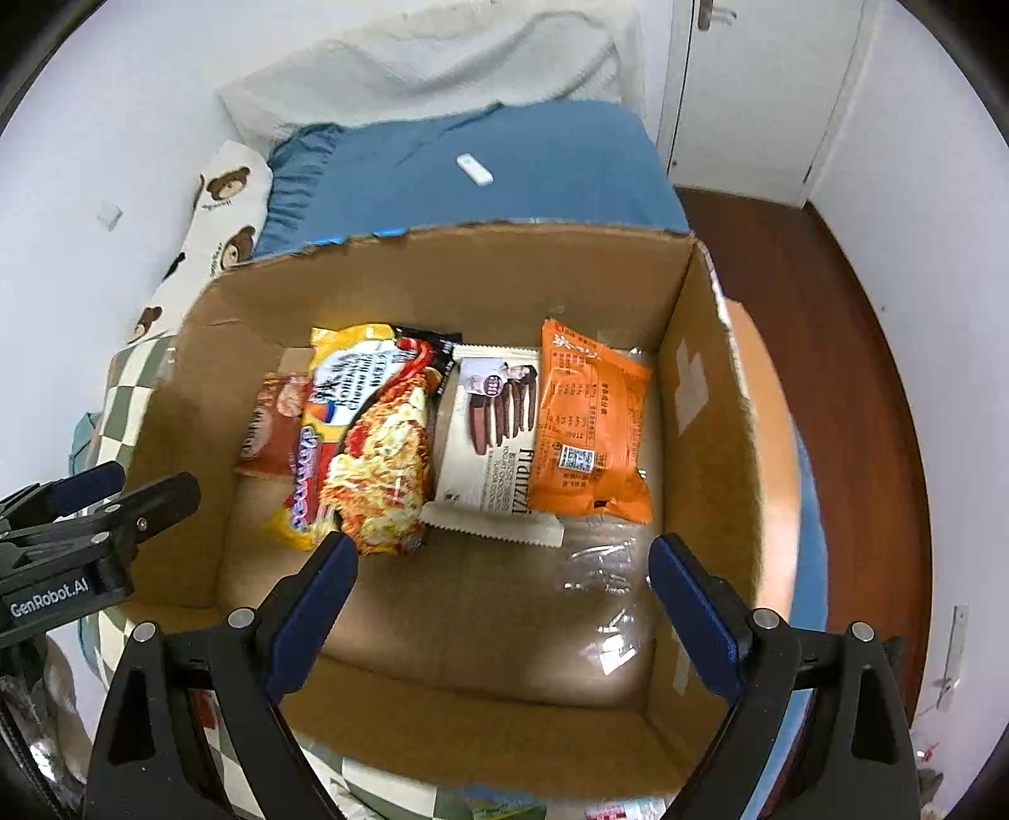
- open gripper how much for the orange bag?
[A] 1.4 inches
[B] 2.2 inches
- B
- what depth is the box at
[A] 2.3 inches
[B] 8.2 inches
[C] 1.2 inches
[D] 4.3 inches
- B
